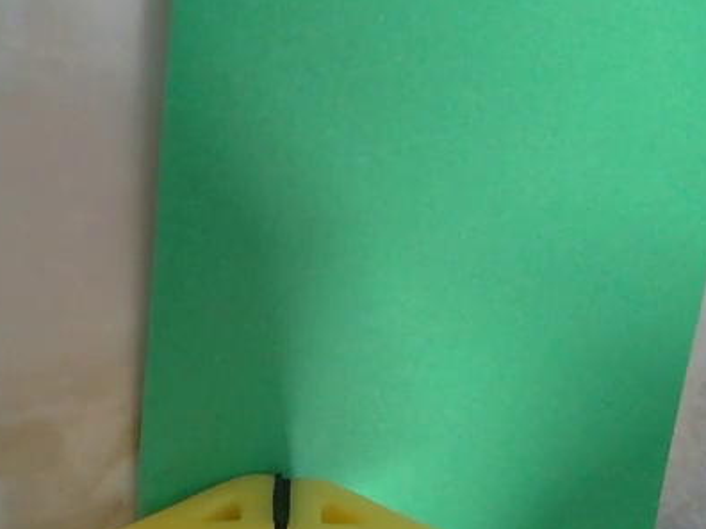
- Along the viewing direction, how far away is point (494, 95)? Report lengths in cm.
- 8.6 cm
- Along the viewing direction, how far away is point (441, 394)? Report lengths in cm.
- 10.1 cm
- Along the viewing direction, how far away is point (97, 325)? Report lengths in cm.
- 7.0 cm
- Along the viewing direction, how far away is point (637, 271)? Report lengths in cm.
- 11.6 cm
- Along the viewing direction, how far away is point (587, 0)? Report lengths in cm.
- 8.9 cm
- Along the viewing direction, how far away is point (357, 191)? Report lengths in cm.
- 8.0 cm
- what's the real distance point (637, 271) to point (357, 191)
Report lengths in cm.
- 5.8 cm
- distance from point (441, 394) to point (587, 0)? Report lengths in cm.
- 5.4 cm
